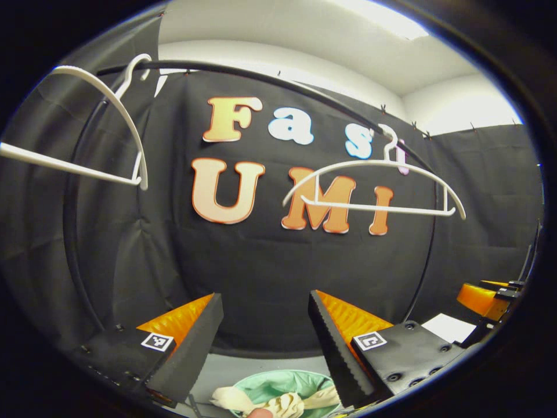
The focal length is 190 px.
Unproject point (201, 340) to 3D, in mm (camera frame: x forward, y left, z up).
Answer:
(80, 46, -93)

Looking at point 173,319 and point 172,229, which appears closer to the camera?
point 173,319

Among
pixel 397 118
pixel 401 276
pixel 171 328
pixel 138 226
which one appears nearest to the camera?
pixel 171 328

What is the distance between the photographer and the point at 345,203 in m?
0.810

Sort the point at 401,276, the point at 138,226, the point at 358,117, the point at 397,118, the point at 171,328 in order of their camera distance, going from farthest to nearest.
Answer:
1. the point at 397,118
2. the point at 401,276
3. the point at 138,226
4. the point at 358,117
5. the point at 171,328

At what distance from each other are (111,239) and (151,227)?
227mm

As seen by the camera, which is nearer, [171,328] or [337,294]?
[171,328]

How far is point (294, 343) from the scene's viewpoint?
783mm

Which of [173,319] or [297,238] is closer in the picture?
[173,319]

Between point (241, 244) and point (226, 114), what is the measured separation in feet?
2.327

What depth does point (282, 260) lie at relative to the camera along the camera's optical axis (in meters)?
0.779

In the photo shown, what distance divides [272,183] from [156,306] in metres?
0.874

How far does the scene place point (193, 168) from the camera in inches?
29.89

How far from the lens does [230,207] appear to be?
771 mm

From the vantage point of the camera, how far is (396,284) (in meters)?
0.801

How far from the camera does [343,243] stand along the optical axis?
799mm

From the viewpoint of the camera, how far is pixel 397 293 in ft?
2.628

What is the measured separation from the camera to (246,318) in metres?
0.754

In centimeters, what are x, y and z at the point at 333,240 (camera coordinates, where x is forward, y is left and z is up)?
(79.8, -24.8, -16.0)

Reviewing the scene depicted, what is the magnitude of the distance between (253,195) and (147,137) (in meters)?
0.652

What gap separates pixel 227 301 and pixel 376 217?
0.833 meters

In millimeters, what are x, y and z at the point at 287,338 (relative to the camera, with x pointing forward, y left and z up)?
(777, -65, -798)

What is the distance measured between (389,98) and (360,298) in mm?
2205
